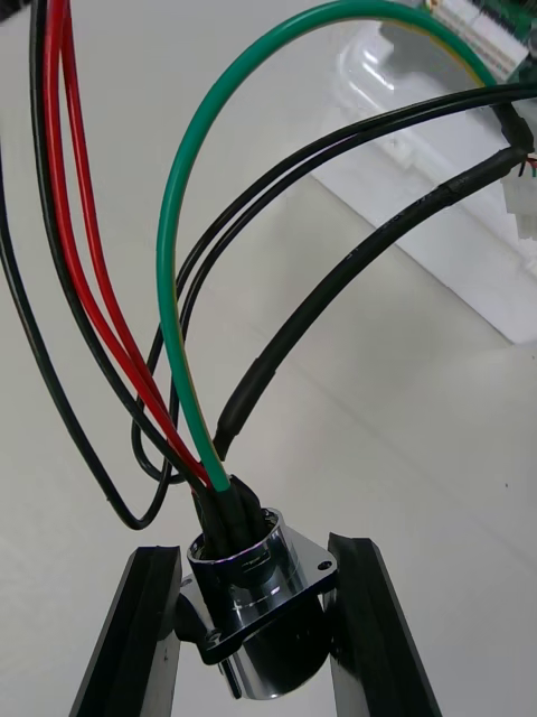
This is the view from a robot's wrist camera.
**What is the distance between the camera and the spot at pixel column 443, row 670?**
Estimated at 11.0 in.

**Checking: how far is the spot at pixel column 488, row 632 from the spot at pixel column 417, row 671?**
About 11.6 in.

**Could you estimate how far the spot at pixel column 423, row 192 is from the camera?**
The depth is 11.8 in.

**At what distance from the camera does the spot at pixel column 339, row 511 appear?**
Looks like 11.5 in.

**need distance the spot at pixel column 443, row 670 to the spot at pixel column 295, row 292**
Roughly 10.6 in in a straight line.

